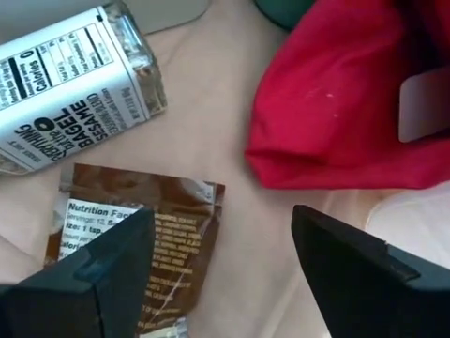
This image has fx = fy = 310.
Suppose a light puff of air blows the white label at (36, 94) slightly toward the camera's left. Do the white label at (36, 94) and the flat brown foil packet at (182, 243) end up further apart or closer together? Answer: Further apart.
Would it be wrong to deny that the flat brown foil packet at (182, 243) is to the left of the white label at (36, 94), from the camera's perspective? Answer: No.
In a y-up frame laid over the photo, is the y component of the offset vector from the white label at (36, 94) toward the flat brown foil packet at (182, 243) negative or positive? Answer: Negative.
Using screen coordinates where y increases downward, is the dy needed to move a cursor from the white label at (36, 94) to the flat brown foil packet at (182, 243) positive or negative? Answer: Positive.
